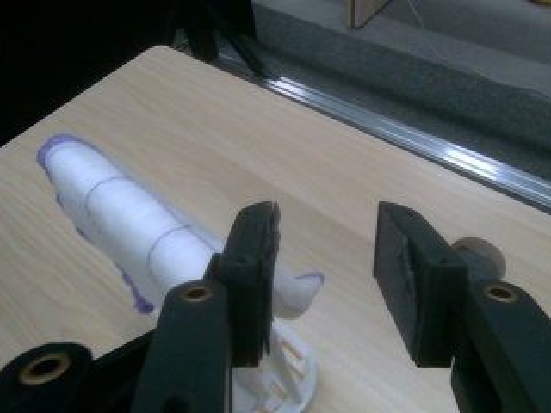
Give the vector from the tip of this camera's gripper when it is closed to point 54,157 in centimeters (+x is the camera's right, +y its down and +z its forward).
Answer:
(-11.8, -3.0, 6.9)

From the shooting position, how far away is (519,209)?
35.2 centimetres

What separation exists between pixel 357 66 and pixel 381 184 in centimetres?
125.5

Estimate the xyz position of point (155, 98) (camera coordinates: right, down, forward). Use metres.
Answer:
(-0.164, -0.148, 0.521)

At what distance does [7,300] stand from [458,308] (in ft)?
1.40

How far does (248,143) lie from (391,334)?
0.867ft

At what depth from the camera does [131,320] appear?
342 mm

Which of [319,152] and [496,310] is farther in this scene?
[319,152]

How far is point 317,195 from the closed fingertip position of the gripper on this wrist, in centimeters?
28.3

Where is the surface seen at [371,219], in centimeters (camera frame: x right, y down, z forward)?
(9.5, 1.3, 36.8)

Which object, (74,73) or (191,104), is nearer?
(191,104)

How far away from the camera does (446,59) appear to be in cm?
145.2

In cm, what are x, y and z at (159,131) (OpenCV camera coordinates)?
(-14.8, -9.5, 48.2)

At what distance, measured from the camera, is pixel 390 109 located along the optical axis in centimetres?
134.6

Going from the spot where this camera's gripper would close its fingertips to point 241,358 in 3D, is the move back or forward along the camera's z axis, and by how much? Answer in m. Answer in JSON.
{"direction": "back", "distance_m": 0.038}

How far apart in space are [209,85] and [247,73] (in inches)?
42.37

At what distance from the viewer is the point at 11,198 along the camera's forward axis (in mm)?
446

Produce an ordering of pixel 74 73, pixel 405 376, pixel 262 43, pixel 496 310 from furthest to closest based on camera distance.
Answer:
pixel 262 43 > pixel 74 73 > pixel 405 376 > pixel 496 310

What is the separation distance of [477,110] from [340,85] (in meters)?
0.51

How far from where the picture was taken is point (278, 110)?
0.48 m

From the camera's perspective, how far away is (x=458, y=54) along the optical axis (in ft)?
4.79

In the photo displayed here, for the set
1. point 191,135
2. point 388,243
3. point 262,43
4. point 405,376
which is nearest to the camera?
point 388,243

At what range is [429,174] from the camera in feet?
1.28

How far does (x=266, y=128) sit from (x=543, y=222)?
310 mm

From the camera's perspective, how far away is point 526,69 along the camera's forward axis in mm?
1370

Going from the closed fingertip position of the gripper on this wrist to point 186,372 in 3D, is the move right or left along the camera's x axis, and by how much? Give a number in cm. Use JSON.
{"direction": "left", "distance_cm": 2.5}

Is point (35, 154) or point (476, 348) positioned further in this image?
point (35, 154)
